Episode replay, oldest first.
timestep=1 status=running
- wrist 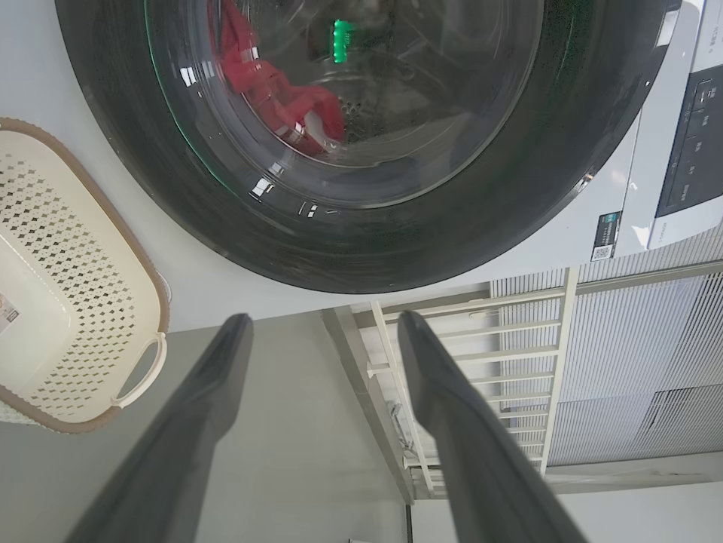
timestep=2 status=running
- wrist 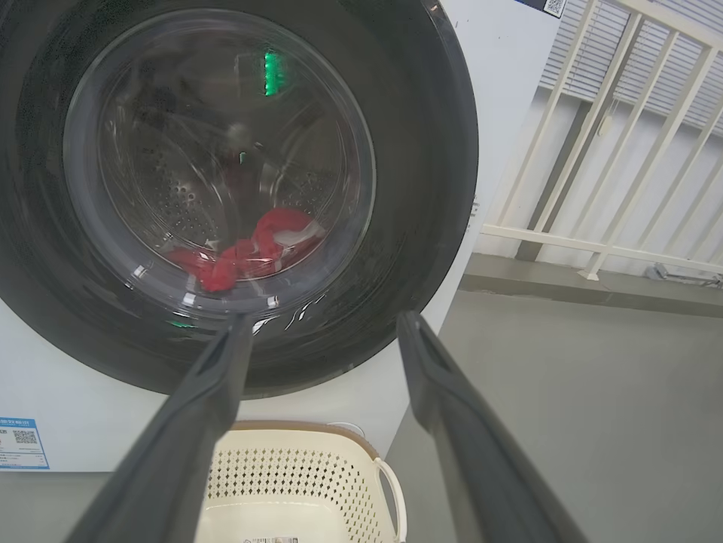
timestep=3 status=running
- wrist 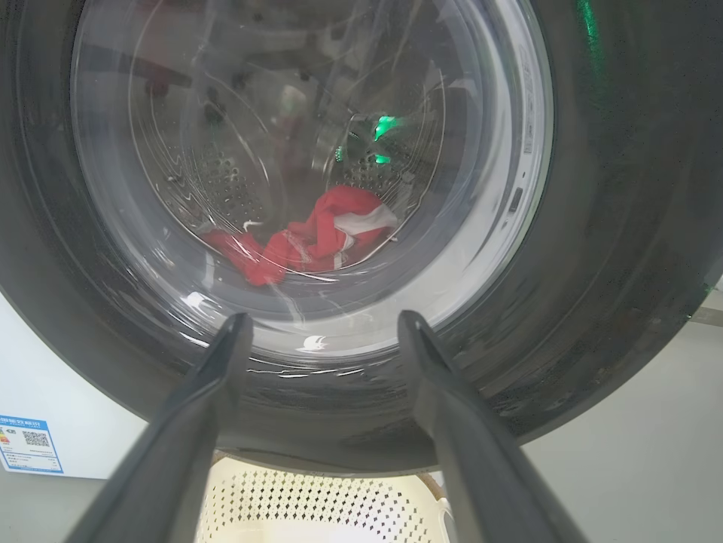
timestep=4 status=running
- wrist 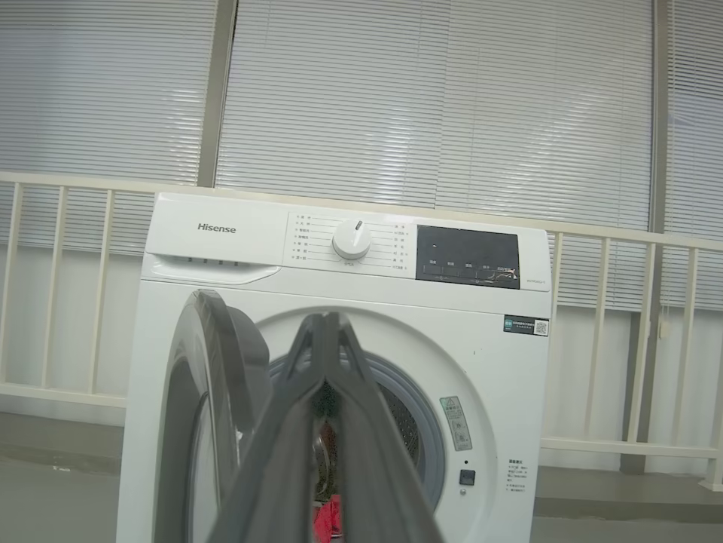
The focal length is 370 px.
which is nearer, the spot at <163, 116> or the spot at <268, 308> The spot at <268, 308>
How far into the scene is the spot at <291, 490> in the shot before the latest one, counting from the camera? About 44.5 cm
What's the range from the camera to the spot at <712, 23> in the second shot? About 118.9 cm
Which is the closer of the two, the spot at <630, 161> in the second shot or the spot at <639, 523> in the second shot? The spot at <639, 523> in the second shot
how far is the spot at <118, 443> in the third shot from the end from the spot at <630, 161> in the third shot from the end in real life About 167.8 cm
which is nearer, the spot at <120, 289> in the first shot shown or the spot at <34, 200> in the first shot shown The spot at <34, 200> in the first shot shown
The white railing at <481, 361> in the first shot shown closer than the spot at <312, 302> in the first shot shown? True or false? False
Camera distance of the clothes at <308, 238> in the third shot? About 38.0 cm
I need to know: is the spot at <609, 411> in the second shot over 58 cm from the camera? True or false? True
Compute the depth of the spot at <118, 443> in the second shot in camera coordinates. About 46.4 cm
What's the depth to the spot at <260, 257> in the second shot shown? About 47.1 cm
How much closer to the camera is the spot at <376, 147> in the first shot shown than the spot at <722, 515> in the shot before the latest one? 22.8 cm
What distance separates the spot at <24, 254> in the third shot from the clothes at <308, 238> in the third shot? About 23.8 cm
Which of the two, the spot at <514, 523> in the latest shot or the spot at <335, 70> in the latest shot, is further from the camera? The spot at <335, 70> in the latest shot
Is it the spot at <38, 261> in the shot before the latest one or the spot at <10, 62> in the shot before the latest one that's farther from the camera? The spot at <38, 261> in the shot before the latest one
